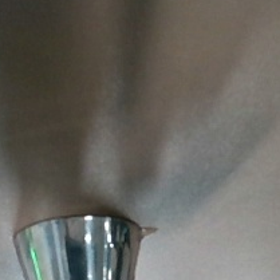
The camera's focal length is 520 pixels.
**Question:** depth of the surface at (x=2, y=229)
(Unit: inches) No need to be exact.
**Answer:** 6 inches

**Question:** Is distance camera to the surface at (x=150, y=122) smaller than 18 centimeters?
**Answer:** yes

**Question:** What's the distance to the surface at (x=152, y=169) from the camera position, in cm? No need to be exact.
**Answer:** 12 centimeters

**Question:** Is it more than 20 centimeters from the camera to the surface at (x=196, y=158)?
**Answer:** no

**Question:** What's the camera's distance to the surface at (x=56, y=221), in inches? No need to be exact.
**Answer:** 6 inches

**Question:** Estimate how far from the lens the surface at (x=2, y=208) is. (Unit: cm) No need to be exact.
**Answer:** 13 centimeters

